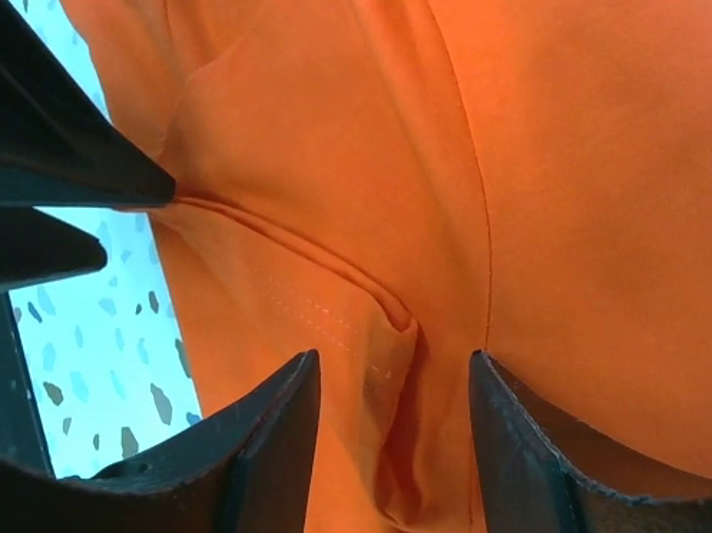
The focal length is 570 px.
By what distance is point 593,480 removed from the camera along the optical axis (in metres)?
0.068

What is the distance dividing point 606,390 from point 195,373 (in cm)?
16.6

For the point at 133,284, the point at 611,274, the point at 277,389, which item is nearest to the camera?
the point at 277,389

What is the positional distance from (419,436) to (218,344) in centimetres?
9.8

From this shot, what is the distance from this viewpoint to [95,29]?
24.3 cm

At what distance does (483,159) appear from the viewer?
0.501ft

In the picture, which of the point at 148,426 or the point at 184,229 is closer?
the point at 184,229

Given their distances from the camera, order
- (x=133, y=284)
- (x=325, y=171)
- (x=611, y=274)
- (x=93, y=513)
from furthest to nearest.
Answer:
1. (x=133, y=284)
2. (x=325, y=171)
3. (x=611, y=274)
4. (x=93, y=513)

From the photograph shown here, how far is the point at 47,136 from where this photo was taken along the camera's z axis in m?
0.173

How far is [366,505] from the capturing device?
0.193 metres

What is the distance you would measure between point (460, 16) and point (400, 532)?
159mm

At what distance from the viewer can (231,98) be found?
0.667 ft

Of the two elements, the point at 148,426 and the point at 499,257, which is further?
the point at 148,426

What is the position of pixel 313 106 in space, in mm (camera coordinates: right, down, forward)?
(-14, -52, 187)

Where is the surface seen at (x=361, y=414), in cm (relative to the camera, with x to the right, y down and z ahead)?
(0.2, 4.6, 17.3)

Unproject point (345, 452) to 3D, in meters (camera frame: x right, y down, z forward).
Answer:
(-0.003, 0.065, 0.196)

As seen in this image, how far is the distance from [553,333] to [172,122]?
15.8 centimetres

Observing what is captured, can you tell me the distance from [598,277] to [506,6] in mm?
74

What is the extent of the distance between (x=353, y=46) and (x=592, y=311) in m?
0.107

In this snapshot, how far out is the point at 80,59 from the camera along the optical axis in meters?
0.280

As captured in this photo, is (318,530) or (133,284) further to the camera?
(133,284)

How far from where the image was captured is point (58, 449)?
0.325 meters

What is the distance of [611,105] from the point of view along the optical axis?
0.134 m
